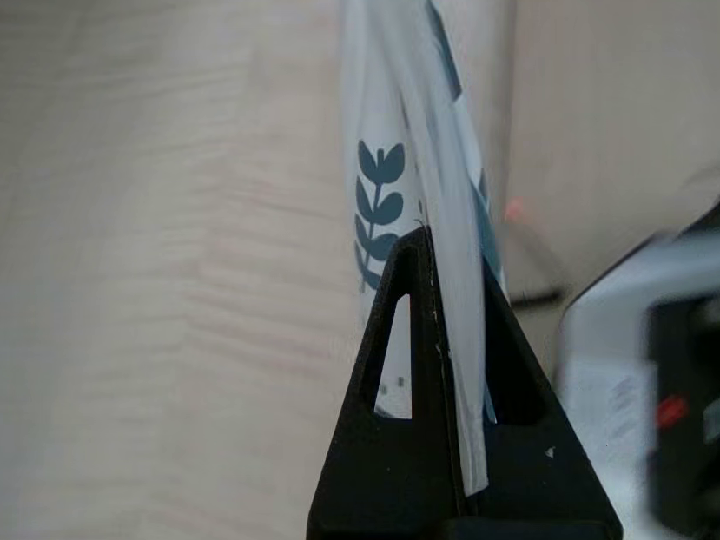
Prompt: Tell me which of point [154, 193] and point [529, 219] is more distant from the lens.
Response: point [529, 219]

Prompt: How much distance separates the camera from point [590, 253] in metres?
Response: 0.975 m

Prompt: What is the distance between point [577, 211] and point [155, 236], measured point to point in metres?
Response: 0.880 m

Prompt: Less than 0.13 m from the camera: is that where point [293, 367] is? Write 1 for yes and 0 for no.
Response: 0

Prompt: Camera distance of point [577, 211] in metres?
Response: 1.007 m

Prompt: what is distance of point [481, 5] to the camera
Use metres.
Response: 0.291 m

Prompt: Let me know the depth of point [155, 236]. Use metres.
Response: 0.282 m

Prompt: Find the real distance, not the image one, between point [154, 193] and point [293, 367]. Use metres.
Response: 0.123 m

